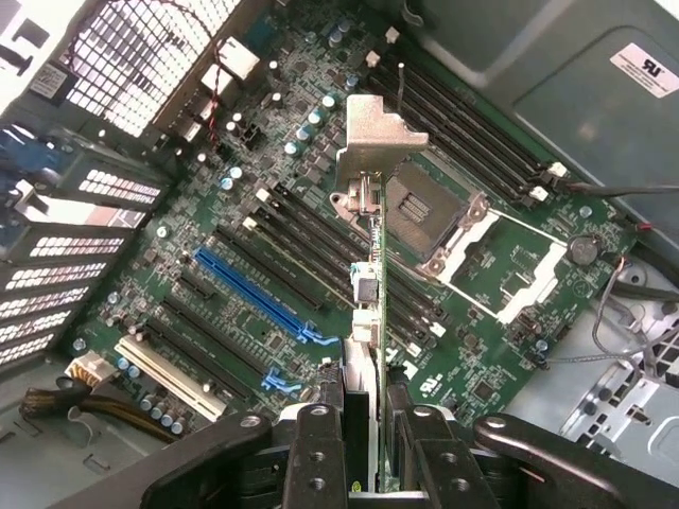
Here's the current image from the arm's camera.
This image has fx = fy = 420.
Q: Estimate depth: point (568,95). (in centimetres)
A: 24cm
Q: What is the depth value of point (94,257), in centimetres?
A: 26cm
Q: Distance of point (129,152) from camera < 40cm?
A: yes
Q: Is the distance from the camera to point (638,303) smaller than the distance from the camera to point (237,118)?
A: no
